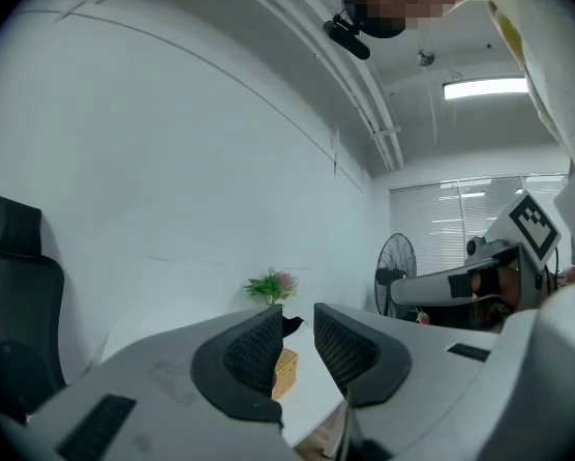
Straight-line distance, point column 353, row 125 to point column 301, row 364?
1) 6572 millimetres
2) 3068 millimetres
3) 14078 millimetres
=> 2)
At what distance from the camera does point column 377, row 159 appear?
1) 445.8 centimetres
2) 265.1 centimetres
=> 2)
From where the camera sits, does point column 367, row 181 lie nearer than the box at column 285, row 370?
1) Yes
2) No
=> 2)
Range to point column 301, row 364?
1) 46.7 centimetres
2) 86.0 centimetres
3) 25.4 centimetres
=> 1)
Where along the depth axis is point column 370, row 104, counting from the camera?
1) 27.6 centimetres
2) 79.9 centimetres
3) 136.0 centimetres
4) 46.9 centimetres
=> 3)
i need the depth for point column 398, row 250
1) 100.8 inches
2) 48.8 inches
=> 2)
